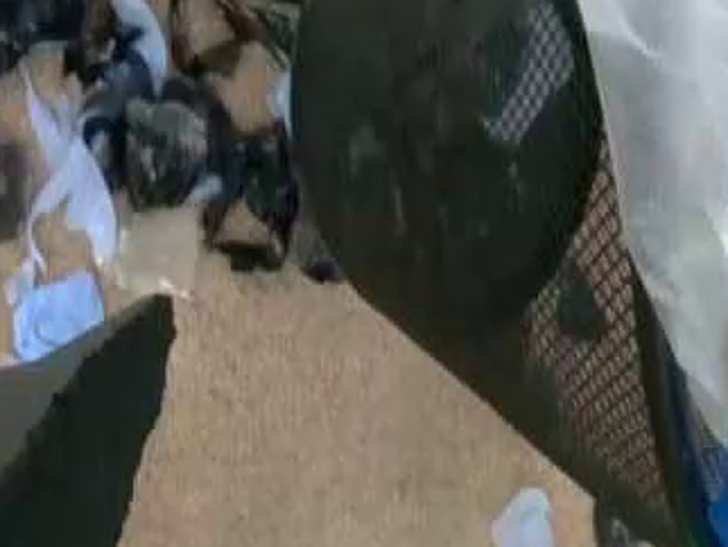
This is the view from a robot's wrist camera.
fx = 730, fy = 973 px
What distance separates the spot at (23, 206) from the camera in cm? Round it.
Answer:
47 cm or so.
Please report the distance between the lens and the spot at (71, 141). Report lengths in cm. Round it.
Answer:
The camera is 49 cm from the spot at (71, 141).
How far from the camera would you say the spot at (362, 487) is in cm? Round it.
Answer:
The camera is 53 cm from the spot at (362, 487).
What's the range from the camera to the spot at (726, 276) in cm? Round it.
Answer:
12 cm from the camera.
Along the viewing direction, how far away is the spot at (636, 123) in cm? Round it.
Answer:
The depth is 13 cm.
